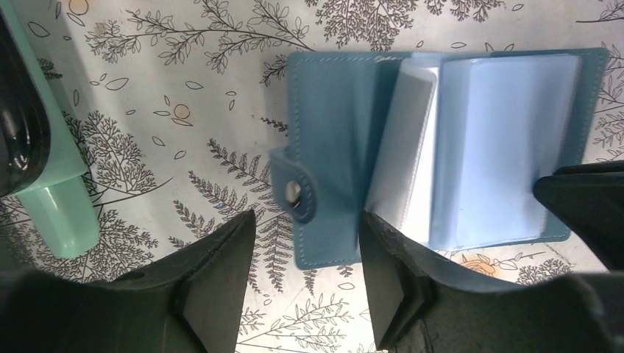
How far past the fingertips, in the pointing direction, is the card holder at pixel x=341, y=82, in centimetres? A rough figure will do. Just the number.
5
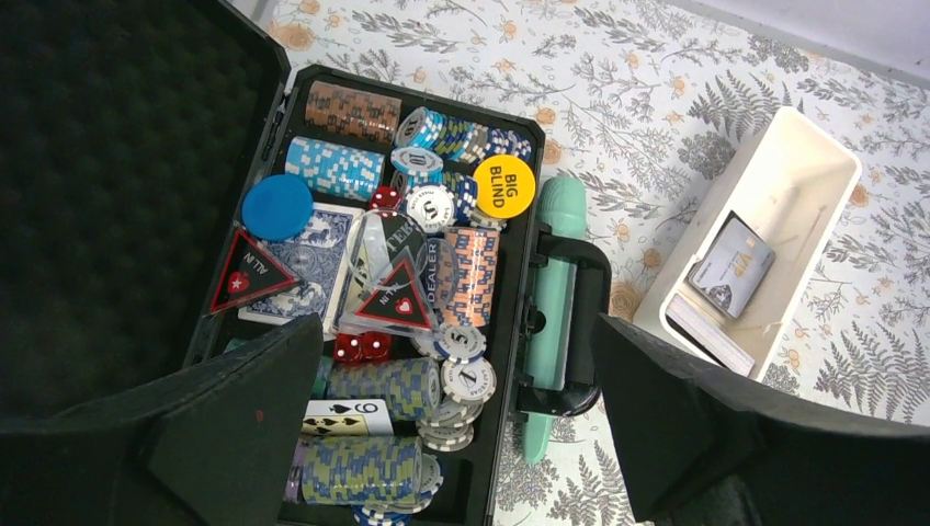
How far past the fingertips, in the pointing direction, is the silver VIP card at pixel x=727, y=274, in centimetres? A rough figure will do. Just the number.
19
